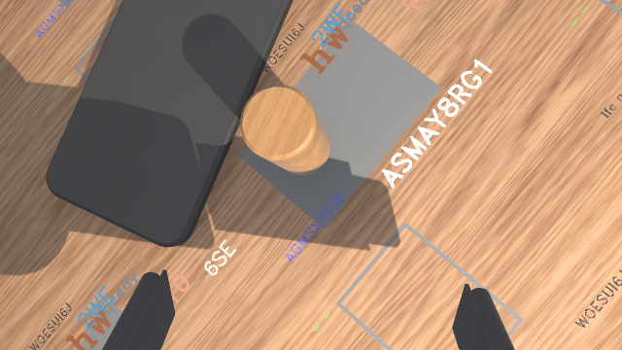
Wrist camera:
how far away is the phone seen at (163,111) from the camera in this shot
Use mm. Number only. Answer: 189
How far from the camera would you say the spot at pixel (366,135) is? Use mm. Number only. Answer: 183
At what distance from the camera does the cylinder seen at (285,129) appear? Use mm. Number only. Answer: 129
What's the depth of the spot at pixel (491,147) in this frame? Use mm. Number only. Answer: 176
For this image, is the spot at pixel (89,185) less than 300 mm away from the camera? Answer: Yes
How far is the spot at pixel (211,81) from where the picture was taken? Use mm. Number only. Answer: 187
